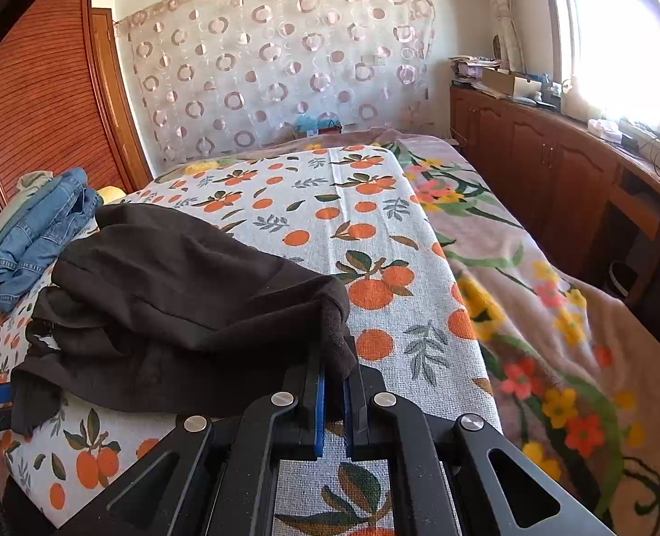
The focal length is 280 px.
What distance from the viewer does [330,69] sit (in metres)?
1.603

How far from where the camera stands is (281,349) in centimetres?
14.9

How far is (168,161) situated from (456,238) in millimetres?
2219

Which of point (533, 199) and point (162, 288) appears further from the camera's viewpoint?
point (533, 199)

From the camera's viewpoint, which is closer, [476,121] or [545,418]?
[545,418]

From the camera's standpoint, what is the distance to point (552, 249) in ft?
3.370

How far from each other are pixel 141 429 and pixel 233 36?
215.5 centimetres

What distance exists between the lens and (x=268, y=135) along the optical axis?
1.886 metres

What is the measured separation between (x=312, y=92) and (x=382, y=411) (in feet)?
6.823

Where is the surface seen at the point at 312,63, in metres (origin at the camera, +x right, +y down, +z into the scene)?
(-0.121, -1.403, 1.562)

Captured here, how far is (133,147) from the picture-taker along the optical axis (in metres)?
1.678

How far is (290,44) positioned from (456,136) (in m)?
1.356

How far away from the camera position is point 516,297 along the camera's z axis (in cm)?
47.8

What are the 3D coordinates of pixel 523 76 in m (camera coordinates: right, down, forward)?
(1.120, -1.115, 1.054)

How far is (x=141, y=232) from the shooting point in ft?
0.655

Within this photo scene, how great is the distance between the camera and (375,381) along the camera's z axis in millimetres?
93

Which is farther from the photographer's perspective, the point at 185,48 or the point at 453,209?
the point at 185,48
